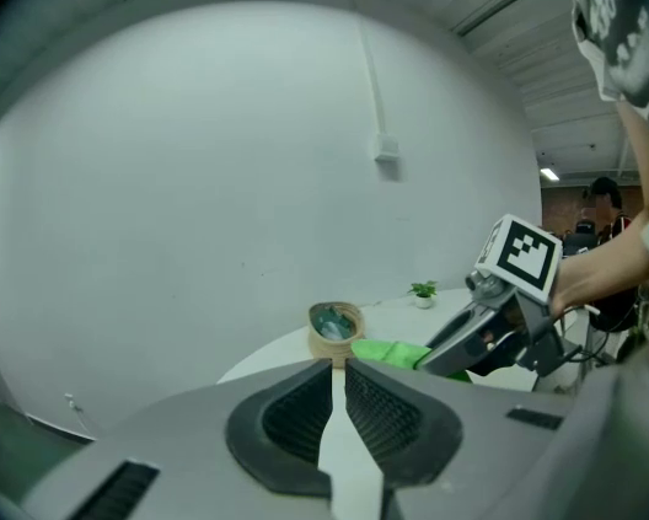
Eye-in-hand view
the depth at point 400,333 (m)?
0.479 m

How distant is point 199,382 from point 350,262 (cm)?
74.7 cm

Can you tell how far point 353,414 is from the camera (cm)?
9.2 cm

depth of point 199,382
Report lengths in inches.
22.1 in

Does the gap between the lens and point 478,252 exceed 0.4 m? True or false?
true

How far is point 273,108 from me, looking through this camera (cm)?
51.9 cm

